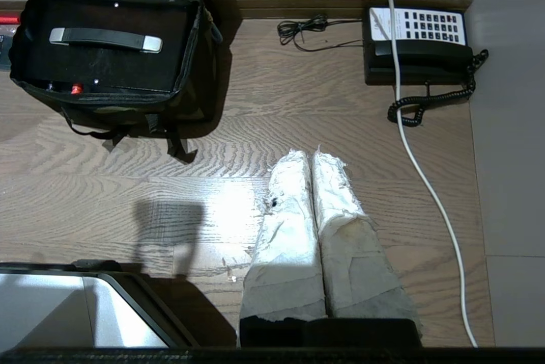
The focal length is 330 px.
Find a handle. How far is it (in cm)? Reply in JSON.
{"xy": [65, 35], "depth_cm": 56.7}
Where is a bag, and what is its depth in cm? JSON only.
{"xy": [113, 56], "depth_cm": 56.8}
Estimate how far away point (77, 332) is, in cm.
37.6
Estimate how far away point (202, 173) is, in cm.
68.3
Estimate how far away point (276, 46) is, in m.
0.736
